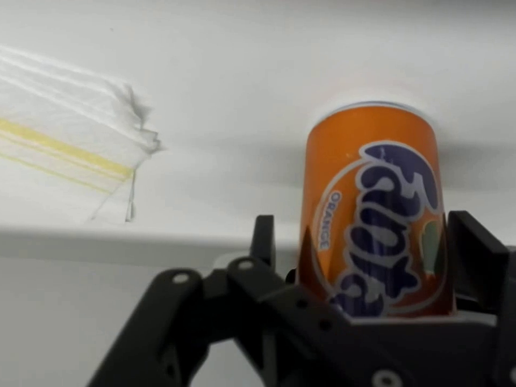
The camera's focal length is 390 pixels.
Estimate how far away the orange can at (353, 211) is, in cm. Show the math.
Real span ≈ 5.3 cm
Endpoints: (301, 216), (443, 205)
Span in the image = sqrt((443 - 301)^2 + (216 - 205)^2) = 142 px
Distance from the camera = focal length * real span / span in the image = 390 * 5.3 / 142 = 14.6 cm
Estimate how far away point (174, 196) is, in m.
0.25
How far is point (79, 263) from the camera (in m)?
0.40
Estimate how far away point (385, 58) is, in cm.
13.9
